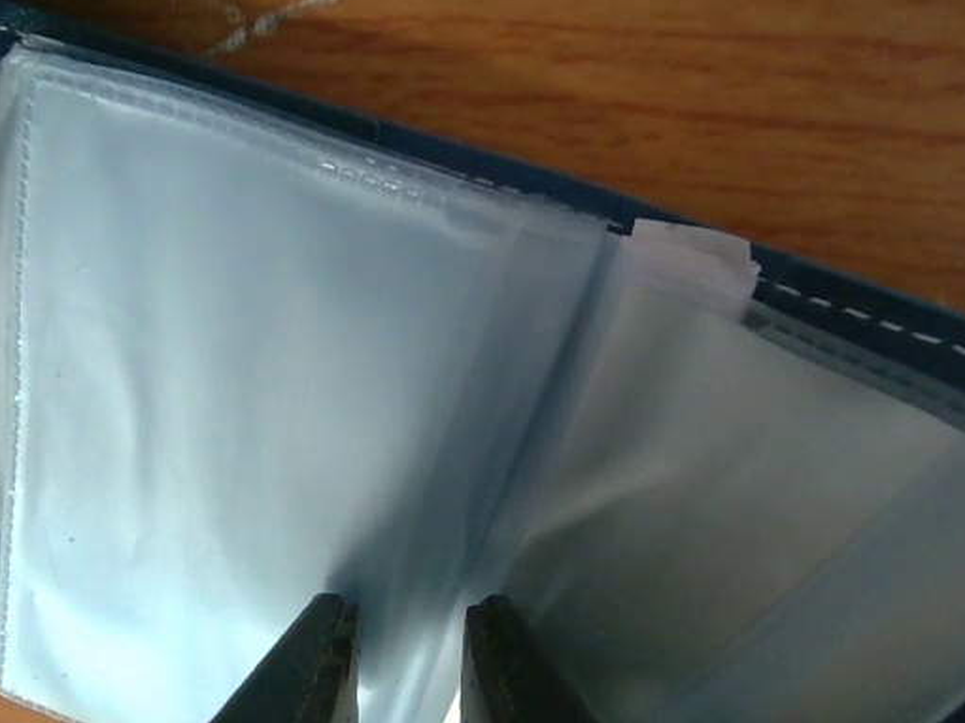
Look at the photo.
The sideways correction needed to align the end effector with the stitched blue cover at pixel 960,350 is 5.1 centimeters to the right.
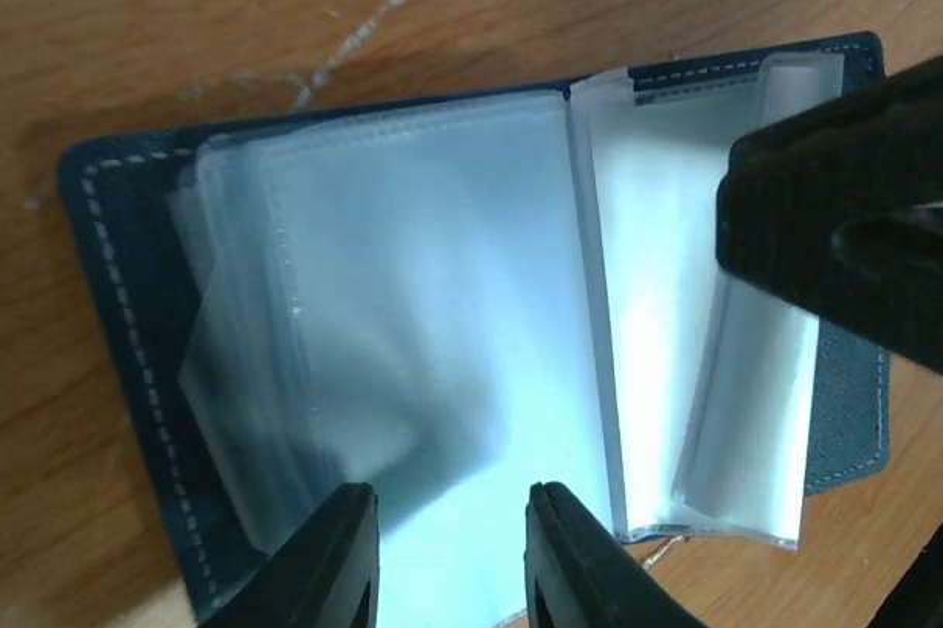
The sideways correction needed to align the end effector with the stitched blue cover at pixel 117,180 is 4.4 centimeters to the left.
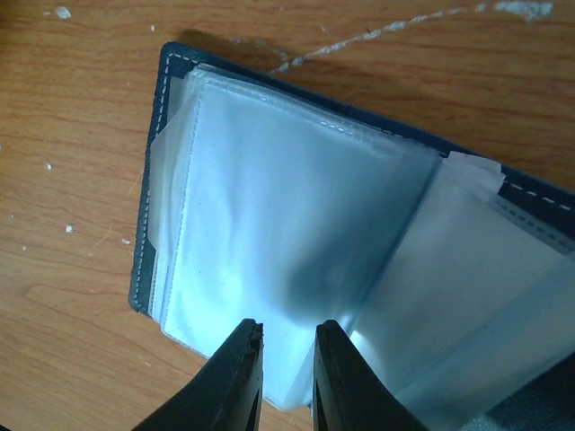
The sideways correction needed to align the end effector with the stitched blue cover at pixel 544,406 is 6.4 centimeters to the right.
